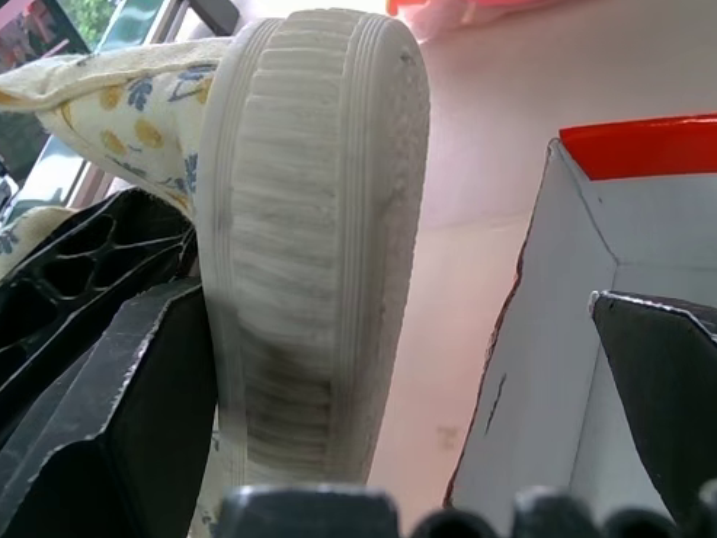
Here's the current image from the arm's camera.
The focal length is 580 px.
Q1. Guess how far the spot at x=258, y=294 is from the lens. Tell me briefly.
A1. 8.3 centimeters or so.

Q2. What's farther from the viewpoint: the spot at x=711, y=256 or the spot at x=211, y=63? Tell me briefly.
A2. The spot at x=711, y=256, by depth.

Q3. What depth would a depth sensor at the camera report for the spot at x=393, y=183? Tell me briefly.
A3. Maybe 8.4 centimeters.

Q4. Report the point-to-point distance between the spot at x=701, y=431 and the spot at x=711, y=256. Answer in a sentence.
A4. My estimate is 13.3 centimeters.

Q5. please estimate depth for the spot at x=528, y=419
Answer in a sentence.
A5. The camera is 15.3 centimeters from the spot at x=528, y=419.

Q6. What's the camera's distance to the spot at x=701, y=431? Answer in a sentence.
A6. It's roughly 7.1 centimeters from the lens.

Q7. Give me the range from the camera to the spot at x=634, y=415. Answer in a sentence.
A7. It's 8.9 centimeters away.

